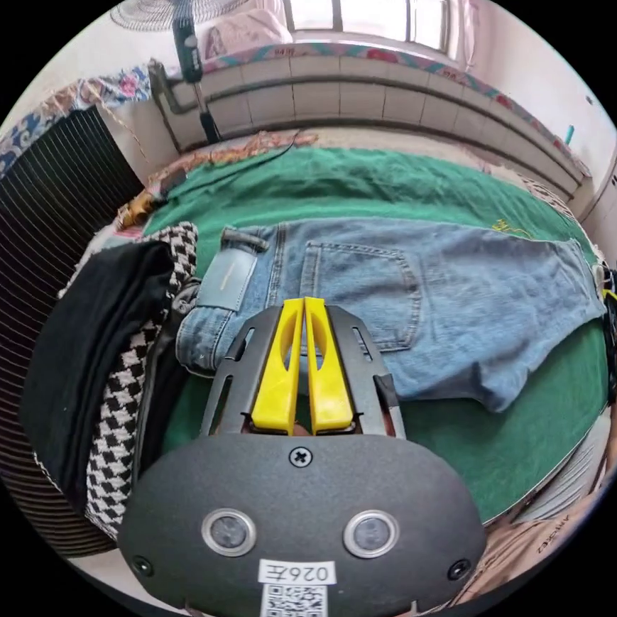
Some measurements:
front-most of the point at x=339, y=139, the point at x=172, y=307 = The point at x=172, y=307.
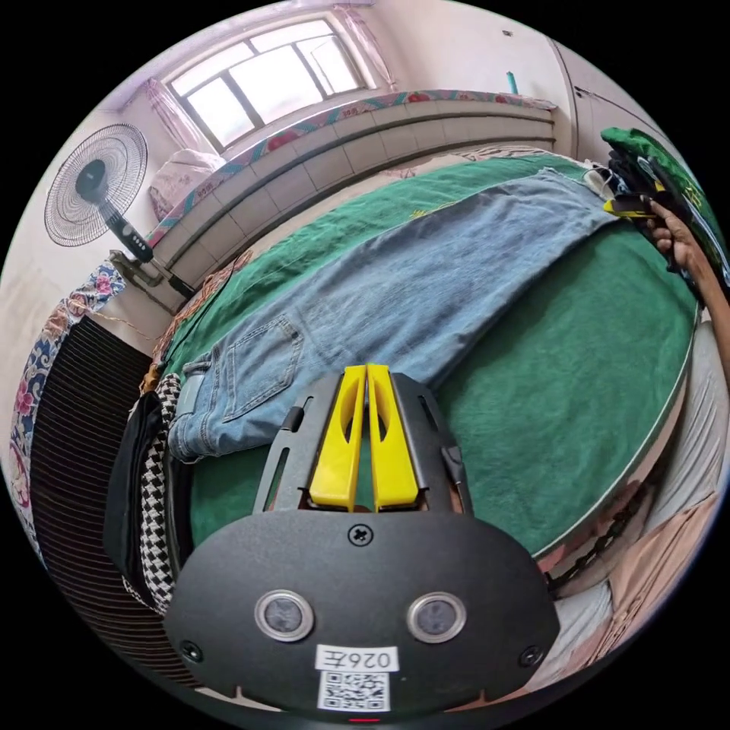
front-most of the point at x=225, y=236, the point at x=366, y=356 = The point at x=366, y=356.
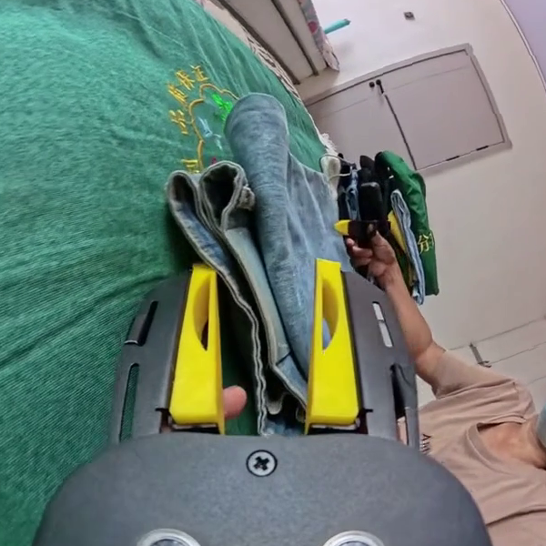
front-most of the point at x=406, y=212, the point at x=412, y=72 = The point at x=406, y=212.
